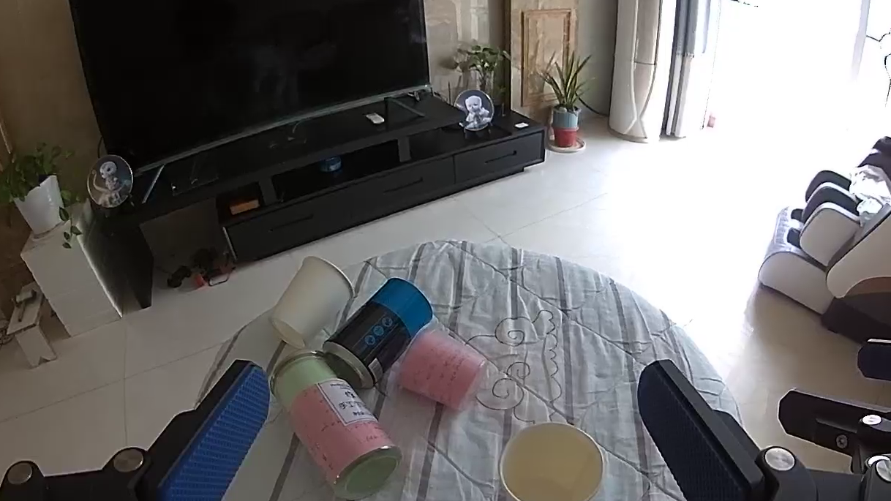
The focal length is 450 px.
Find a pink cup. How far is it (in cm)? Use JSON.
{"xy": [442, 368], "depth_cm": 39.7}
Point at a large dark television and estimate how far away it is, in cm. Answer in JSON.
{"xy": [213, 41], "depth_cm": 142.9}
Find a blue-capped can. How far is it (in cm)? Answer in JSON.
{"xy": [364, 348], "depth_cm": 41.3}
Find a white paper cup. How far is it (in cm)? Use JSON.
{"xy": [551, 467], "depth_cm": 28.1}
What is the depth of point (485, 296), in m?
0.543
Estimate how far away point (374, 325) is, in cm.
43.2
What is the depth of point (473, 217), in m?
1.963
